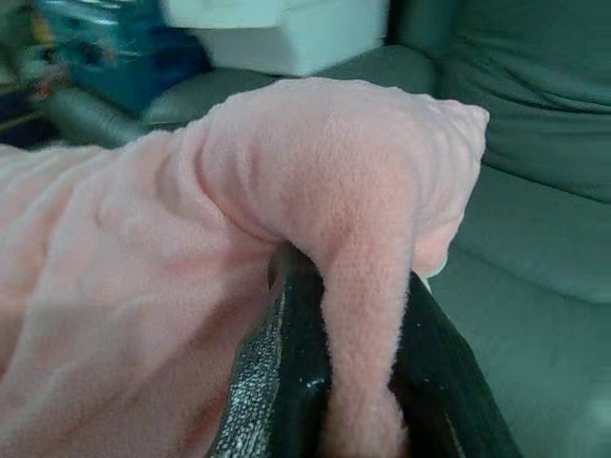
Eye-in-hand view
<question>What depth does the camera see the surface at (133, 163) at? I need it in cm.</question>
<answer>13</answer>
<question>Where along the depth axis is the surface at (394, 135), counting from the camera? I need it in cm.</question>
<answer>8</answer>
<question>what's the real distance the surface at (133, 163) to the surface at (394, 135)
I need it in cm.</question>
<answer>9</answer>
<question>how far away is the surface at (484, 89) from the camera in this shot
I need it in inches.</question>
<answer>32</answer>
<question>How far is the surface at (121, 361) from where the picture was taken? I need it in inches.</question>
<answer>4</answer>
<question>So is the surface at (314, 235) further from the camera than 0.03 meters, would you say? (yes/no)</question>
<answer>yes</answer>
